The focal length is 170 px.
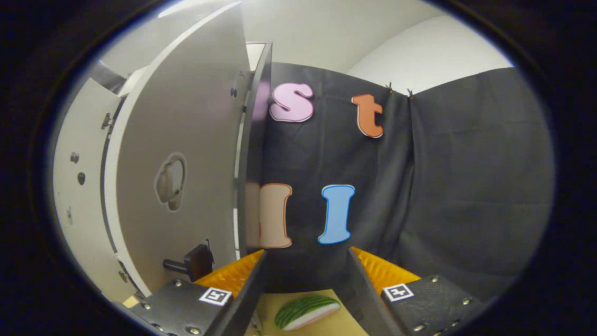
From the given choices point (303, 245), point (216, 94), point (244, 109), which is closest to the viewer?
point (216, 94)

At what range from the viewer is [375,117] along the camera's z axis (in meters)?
0.798

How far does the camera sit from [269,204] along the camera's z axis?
663 millimetres

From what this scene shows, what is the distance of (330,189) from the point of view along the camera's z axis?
2.360ft

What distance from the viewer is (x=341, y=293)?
2.143 feet

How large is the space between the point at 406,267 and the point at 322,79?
1.236 m

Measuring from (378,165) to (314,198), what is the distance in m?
0.377

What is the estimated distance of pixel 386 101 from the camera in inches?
32.73

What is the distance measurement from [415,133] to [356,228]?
706 millimetres

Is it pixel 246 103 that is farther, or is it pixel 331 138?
pixel 331 138

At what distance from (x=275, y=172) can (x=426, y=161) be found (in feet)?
2.562

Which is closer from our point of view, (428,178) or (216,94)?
(216,94)

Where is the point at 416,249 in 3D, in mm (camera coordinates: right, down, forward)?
(618, 471, 629)

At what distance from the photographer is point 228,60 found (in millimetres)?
206

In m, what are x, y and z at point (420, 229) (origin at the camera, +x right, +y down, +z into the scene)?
(0.632, 0.351, 0.653)

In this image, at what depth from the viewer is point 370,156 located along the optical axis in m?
0.770

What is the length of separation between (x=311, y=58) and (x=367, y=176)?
184.4 cm

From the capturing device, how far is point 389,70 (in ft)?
3.669

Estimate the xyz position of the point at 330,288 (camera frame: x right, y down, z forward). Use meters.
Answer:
(0.169, 0.743, 0.687)

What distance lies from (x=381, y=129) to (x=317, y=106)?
0.364 m

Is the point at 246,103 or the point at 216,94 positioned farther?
the point at 246,103

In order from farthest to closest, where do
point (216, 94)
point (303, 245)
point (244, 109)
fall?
point (303, 245) → point (244, 109) → point (216, 94)

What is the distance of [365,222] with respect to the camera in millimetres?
739
